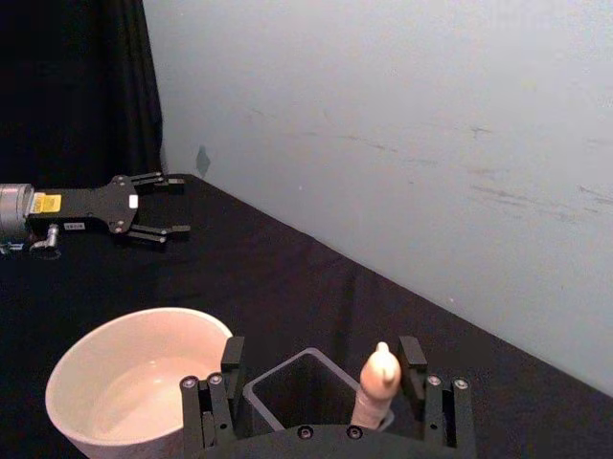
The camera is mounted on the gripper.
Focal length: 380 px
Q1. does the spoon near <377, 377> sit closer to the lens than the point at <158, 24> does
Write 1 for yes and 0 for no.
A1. 1

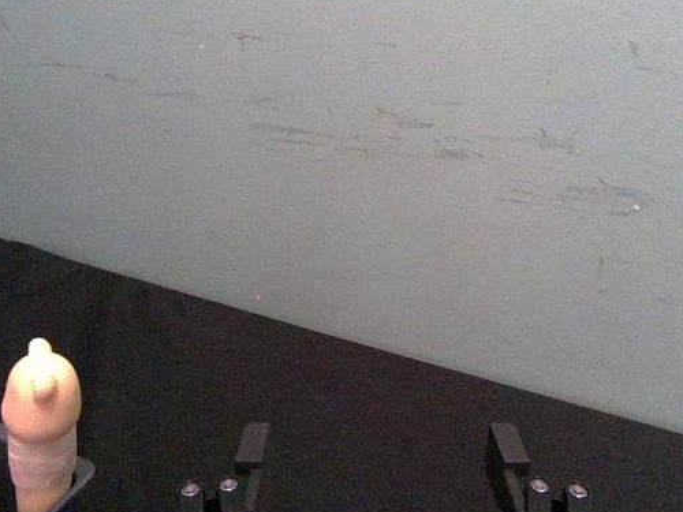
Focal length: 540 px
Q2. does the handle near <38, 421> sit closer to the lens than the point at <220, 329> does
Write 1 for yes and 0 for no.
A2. 1

